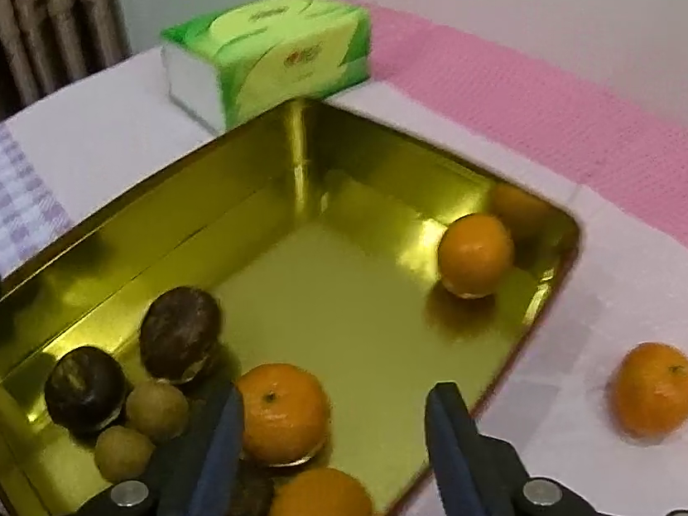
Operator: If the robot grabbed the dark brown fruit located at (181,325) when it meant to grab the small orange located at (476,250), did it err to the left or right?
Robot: Left
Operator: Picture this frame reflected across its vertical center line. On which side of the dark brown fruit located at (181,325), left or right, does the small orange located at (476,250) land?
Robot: Left
